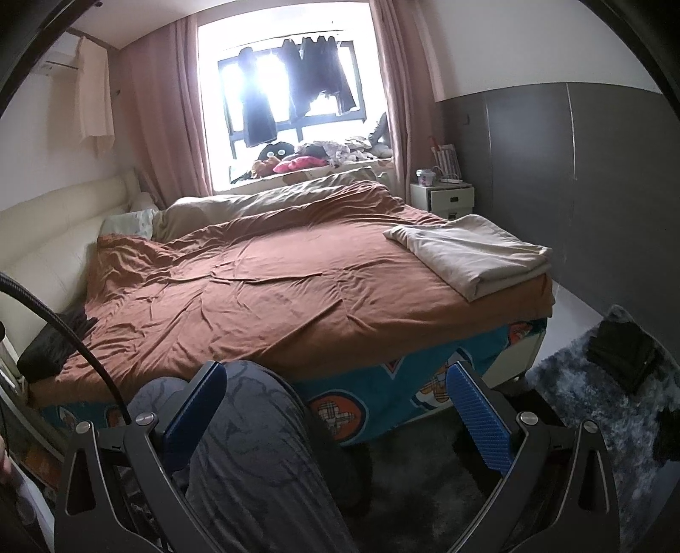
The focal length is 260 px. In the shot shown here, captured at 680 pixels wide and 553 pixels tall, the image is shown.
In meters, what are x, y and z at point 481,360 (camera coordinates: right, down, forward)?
(0.285, 0.146, 0.468)

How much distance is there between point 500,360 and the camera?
1.600ft

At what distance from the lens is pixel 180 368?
0.340m

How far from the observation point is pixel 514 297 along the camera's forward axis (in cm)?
41.4

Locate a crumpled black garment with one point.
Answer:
(51, 345)

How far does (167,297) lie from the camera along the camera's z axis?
1.867 feet

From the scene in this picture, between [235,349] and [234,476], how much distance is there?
0.717 ft

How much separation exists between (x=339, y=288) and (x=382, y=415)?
0.847 ft

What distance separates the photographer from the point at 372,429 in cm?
47.4

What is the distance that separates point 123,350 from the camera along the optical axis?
37.5cm

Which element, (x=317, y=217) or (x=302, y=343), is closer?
(x=302, y=343)

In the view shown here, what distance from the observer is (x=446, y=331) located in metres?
0.407

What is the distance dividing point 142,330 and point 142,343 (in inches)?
1.94

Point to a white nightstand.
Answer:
[442,198]

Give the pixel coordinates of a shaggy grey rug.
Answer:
[604, 404]

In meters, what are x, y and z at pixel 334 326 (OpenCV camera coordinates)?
(-0.008, 0.057, 0.401)

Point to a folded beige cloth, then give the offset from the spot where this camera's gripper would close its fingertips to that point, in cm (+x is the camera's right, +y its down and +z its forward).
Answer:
(472,255), offset (24.9, -9.8, 32.6)

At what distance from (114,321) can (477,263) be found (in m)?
0.816

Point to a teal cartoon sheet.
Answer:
(383,396)

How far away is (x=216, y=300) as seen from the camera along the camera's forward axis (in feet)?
1.690

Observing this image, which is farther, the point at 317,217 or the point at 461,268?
the point at 317,217

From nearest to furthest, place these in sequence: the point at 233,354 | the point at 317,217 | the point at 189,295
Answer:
the point at 233,354 < the point at 189,295 < the point at 317,217
